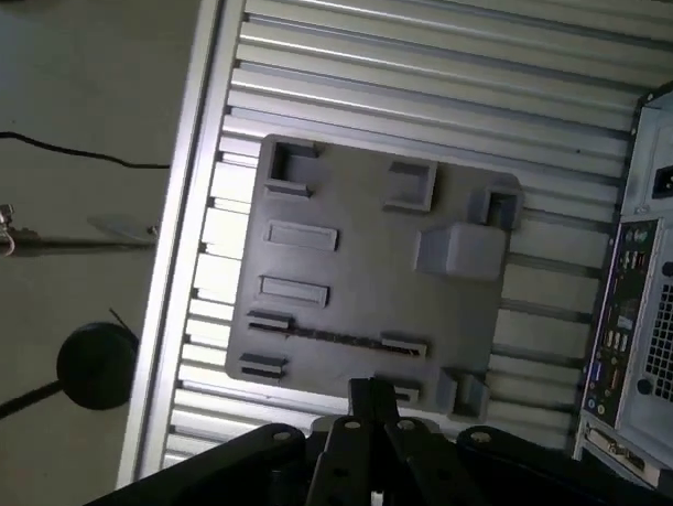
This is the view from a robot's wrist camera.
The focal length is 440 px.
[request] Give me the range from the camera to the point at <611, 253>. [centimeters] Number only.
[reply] 35.8
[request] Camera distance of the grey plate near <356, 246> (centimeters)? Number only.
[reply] 35.9
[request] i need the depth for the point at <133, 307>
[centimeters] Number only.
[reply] 115.2
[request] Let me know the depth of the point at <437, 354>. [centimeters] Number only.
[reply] 36.0
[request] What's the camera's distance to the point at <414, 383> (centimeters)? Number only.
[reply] 35.8
